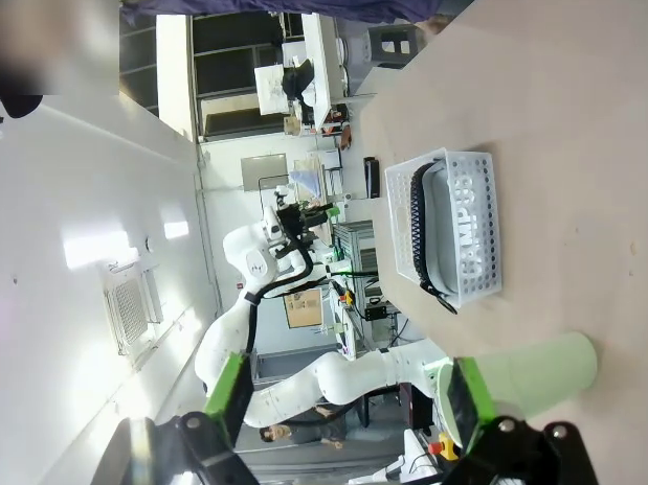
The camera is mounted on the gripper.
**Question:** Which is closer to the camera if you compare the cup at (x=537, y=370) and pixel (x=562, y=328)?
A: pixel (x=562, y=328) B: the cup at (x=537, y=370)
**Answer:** B

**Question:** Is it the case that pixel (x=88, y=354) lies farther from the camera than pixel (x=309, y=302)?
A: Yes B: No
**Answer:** B

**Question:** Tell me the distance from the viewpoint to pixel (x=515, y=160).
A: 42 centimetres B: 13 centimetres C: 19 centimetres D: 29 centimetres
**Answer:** A

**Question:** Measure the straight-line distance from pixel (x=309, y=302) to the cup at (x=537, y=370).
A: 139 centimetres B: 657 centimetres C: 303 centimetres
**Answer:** C

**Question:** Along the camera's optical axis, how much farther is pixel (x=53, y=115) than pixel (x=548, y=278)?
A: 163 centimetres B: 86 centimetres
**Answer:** A

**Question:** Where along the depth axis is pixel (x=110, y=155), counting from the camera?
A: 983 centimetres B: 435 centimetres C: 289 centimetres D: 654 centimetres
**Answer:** C

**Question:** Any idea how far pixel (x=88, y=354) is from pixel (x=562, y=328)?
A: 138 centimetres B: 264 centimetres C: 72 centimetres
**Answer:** B

